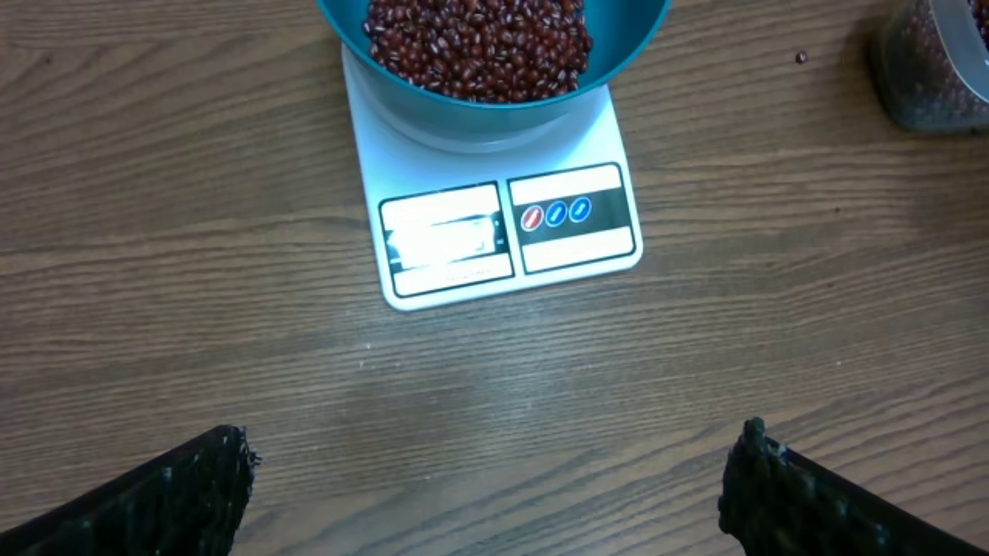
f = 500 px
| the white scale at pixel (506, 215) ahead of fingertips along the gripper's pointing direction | 8.0 inches |
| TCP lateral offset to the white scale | 0.2 inches to the right |
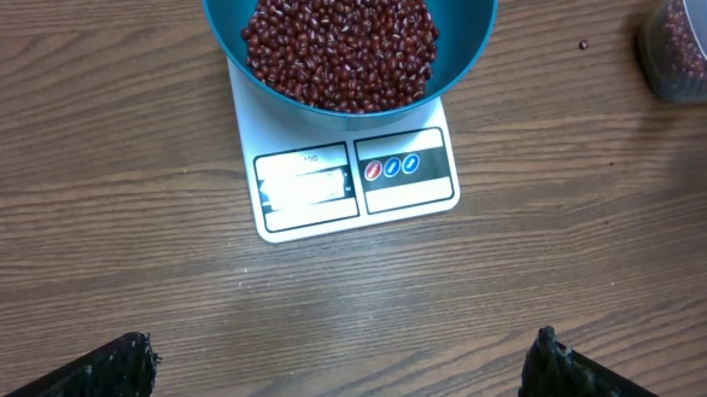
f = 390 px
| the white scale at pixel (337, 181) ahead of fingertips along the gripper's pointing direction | 7.8 inches |
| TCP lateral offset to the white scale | 0.2 inches to the left |
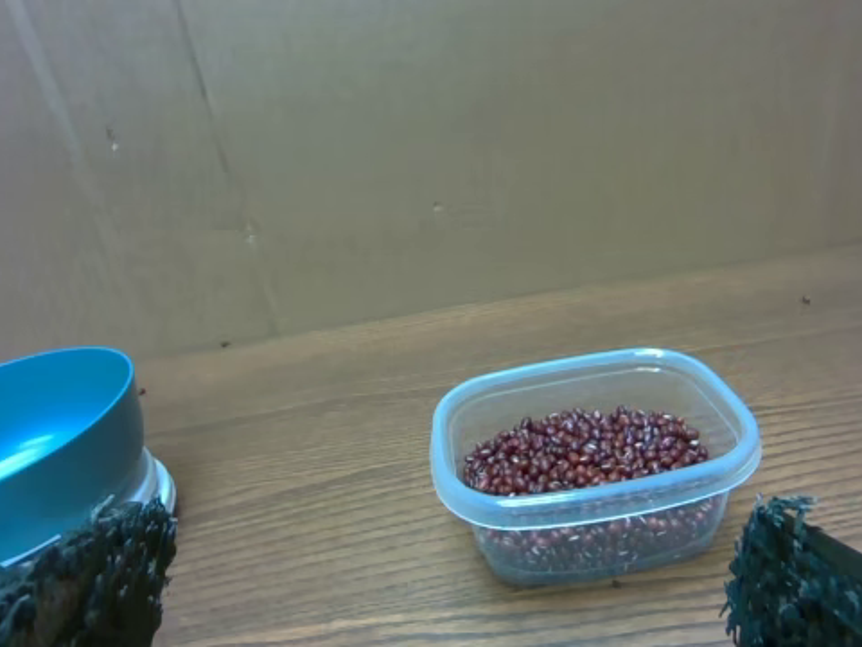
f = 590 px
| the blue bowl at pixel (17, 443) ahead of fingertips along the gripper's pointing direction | 10.0 inches |
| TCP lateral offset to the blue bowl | 12.1 inches to the left |
